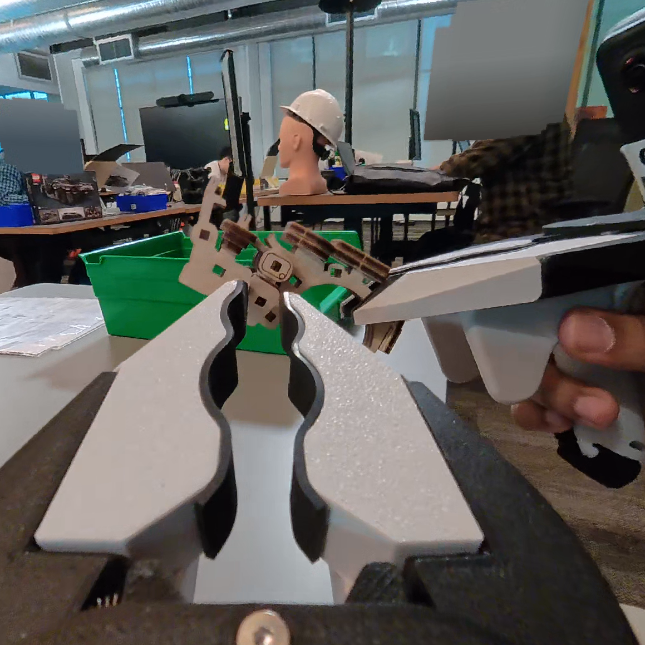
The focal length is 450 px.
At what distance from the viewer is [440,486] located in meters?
0.074

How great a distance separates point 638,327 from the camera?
0.180m

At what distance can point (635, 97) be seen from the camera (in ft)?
0.692

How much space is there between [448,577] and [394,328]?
121 millimetres

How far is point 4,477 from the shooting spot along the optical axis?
0.067 meters

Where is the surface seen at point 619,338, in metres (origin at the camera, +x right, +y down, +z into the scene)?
(0.106, 0.006, 0.178)

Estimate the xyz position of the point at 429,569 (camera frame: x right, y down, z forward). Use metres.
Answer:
(0.014, 0.034, 0.063)

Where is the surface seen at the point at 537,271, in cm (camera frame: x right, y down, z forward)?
(7.1, -1.7, 16.3)

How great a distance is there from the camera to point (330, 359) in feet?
0.335

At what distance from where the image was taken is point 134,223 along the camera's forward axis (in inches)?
110.86

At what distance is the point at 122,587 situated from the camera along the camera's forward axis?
0.057m

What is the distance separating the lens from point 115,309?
1.670ft

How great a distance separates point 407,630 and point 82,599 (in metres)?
0.040

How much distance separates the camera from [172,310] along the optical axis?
1.599 ft

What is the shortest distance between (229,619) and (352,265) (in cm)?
13.6
